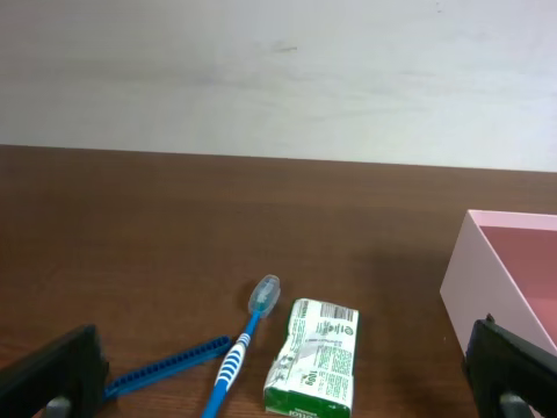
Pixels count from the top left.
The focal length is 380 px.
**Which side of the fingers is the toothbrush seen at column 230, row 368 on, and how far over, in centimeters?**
left by 4.0

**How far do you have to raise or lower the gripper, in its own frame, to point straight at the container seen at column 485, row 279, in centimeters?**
down by 9.2

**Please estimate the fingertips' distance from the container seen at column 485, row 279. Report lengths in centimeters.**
22.6

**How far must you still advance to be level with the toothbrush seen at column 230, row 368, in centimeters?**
11.9

